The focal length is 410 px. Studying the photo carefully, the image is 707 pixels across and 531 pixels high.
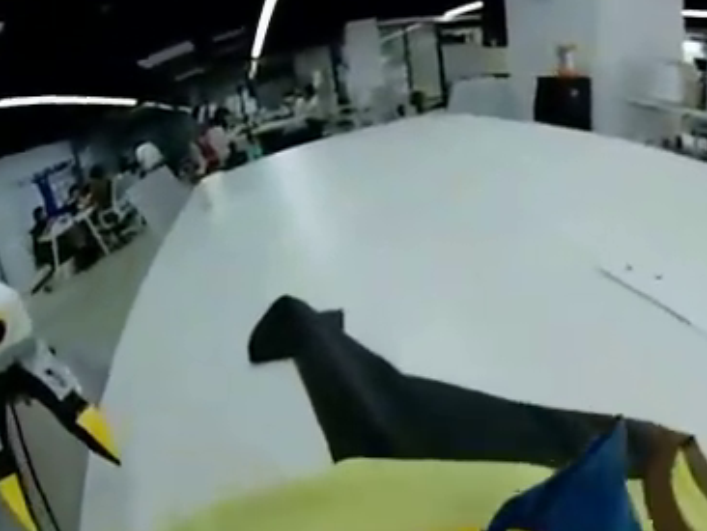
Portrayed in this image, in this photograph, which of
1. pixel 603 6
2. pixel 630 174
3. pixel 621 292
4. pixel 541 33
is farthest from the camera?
pixel 541 33

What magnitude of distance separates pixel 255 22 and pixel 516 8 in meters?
3.901

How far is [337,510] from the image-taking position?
0.192 m

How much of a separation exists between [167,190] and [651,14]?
3258mm

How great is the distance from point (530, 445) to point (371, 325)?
0.199 metres

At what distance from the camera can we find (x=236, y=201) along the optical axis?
107.4cm

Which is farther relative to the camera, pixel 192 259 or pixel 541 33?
pixel 541 33

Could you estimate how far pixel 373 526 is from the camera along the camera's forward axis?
17.7 cm

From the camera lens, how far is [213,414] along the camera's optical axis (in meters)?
0.333

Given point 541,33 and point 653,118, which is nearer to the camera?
point 653,118

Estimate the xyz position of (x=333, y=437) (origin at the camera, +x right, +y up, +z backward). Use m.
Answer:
(-0.018, -0.116, -0.267)

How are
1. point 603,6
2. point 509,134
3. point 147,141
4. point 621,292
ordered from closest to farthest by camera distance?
1. point 621,292
2. point 509,134
3. point 603,6
4. point 147,141

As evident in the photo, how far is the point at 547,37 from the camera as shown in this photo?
8.433 feet

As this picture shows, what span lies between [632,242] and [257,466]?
1.493ft

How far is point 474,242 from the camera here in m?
0.486

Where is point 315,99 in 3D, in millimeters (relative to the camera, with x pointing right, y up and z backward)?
(-632, 2261, -5320)

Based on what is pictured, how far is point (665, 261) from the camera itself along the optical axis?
1.149 feet

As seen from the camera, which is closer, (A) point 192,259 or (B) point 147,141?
(A) point 192,259

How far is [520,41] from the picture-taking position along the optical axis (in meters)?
2.871

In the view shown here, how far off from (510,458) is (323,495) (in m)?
0.113

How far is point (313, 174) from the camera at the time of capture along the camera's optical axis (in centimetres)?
108.8

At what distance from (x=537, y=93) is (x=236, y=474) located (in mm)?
2724

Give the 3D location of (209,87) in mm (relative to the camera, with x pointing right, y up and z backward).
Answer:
(-2283, 2636, -5463)
